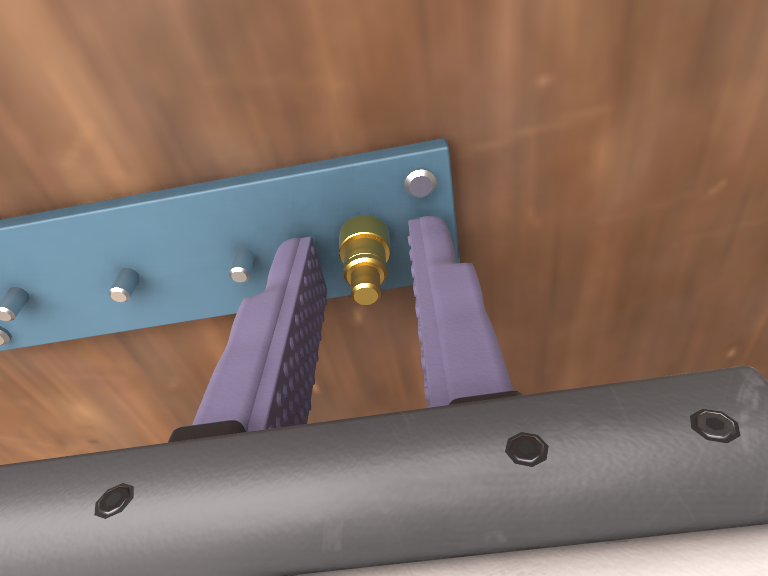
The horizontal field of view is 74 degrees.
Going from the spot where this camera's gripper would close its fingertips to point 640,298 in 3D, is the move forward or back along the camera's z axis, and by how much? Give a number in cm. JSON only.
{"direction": "forward", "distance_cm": 3.4}

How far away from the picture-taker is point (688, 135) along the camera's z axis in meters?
0.14

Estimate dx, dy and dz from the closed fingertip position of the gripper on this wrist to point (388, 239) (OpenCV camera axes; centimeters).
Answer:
(0.7, -0.5, -0.4)

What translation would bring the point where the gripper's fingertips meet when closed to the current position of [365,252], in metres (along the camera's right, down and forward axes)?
(0.000, 0.000, -0.014)

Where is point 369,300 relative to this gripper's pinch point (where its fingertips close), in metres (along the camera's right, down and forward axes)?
(0.001, 0.013, -0.017)

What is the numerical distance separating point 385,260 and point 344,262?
0.01m

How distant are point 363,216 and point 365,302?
2.8 cm

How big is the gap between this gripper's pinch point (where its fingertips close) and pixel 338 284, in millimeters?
20

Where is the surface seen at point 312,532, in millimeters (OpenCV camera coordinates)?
(-8, 26, 54)

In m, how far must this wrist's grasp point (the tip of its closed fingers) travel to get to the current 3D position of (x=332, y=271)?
0.02

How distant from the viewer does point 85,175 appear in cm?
14.3

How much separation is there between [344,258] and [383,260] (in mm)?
11

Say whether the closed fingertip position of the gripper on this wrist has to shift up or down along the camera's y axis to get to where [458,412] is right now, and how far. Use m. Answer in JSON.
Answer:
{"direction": "down", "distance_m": 0.025}

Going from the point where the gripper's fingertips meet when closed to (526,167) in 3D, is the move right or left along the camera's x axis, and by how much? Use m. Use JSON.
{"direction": "right", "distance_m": 0.047}

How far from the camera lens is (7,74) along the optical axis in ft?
0.41

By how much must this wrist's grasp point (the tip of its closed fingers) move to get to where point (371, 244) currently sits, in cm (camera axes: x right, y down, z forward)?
(0.2, -0.3, -1.1)

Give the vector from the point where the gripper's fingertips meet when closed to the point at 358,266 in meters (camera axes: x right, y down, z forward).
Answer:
(-0.002, 0.004, -0.015)

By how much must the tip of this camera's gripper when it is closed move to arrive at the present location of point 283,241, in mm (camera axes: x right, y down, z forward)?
(-25, -5, 2)

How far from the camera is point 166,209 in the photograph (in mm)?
145

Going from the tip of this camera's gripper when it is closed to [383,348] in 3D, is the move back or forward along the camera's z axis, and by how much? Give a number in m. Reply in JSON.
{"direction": "forward", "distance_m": 0.047}
